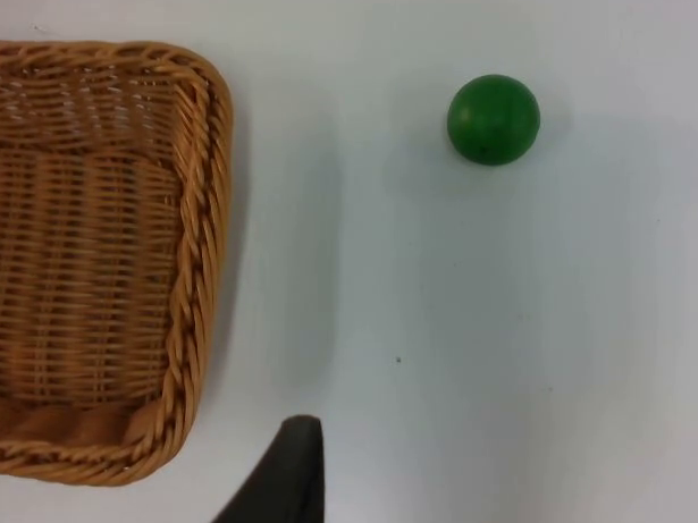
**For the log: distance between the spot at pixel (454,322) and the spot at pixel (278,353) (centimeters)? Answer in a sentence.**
It's about 8.9 cm.

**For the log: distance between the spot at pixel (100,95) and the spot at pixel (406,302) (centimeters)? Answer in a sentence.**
It's about 17.9 cm.

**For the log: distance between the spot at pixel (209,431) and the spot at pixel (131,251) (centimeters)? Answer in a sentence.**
It's about 9.7 cm.

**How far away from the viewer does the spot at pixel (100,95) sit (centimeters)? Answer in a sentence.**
The spot at pixel (100,95) sits about 33.7 cm away.

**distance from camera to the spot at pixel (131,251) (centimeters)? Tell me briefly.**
Around 34.4 cm.

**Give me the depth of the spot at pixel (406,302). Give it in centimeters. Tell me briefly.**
34.5 cm or so.

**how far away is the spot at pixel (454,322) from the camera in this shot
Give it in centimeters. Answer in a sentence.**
It's about 34.2 cm away.

